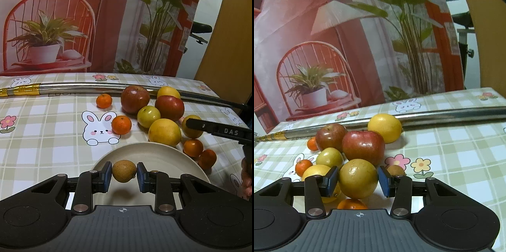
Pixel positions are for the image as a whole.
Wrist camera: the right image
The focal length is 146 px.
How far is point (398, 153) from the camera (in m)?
0.243
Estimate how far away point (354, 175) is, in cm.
12.6
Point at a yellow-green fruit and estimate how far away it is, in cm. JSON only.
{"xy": [358, 178], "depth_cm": 12.5}
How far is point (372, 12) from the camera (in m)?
0.420
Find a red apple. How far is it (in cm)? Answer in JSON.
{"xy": [363, 146], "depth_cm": 20.8}
